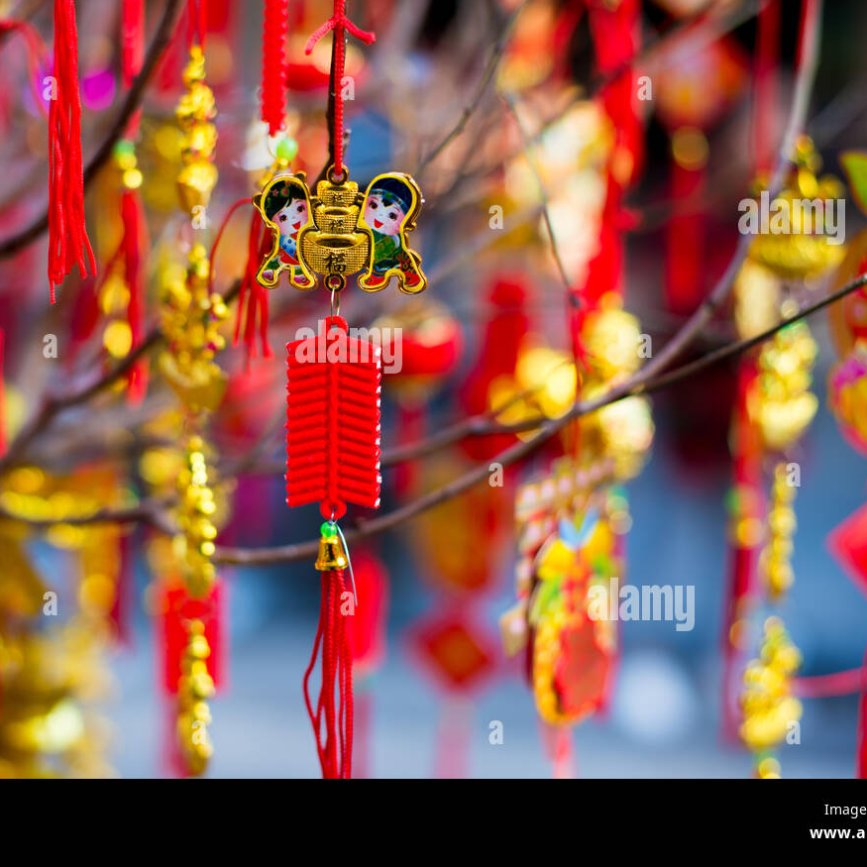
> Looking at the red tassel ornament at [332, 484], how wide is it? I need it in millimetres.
About 27mm, judging by the image.
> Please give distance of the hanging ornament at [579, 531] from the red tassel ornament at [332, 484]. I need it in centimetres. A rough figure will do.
I get 12cm.
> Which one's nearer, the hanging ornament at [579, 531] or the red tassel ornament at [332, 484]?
Looks like the red tassel ornament.
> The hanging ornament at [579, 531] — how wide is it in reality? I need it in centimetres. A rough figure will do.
4cm, roughly.
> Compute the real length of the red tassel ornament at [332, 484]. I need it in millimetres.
132mm end to end.
